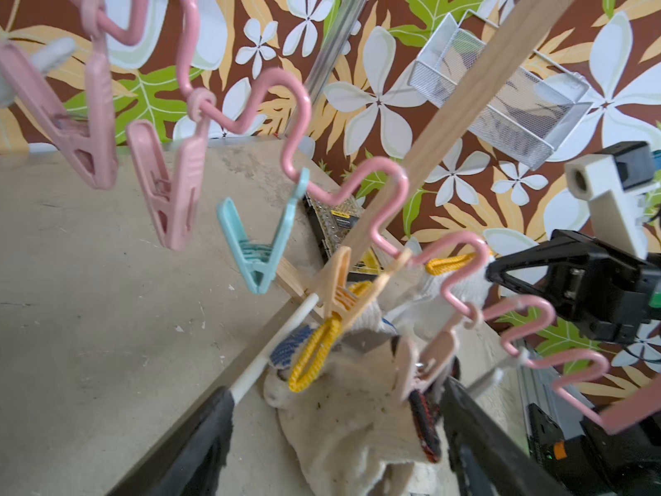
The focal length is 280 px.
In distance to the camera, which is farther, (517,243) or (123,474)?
(517,243)

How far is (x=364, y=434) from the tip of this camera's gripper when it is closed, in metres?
0.127

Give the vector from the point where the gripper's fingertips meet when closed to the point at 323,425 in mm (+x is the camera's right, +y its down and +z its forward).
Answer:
(-9, 88, 136)

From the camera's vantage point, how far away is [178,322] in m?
0.278

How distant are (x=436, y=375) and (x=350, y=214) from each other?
39.1 centimetres

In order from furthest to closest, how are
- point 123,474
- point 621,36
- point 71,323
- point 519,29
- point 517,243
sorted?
point 517,243 > point 621,36 > point 71,323 > point 123,474 > point 519,29

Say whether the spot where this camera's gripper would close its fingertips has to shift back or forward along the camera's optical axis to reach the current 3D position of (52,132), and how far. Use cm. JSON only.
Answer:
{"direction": "forward", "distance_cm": 2.8}

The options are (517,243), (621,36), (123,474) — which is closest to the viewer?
(123,474)

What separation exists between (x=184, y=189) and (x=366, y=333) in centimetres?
14.9

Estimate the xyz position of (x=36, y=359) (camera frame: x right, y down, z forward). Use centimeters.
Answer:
(-21.1, 7.5, 21.0)

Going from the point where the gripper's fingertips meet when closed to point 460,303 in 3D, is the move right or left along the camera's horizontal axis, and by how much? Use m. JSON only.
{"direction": "right", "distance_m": 0.063}

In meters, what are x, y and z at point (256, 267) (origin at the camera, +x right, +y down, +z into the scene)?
(-0.037, 0.009, 0.141)

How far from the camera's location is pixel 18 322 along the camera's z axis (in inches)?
8.59

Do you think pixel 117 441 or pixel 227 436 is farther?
pixel 117 441

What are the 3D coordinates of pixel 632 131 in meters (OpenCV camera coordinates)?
(0.530, -0.191, 0.461)

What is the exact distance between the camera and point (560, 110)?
0.492 metres

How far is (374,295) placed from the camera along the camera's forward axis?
5.88 inches

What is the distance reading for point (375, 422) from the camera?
192 millimetres

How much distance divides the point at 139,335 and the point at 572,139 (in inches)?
28.45

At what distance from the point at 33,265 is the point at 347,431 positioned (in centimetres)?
29.0

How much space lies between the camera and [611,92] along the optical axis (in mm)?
457

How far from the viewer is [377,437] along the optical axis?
0.186 m

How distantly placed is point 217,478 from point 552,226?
70.3 centimetres

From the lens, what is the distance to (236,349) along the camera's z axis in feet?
0.951

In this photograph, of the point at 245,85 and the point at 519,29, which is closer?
the point at 519,29

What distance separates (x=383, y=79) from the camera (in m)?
0.621

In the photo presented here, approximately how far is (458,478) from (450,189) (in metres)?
0.632
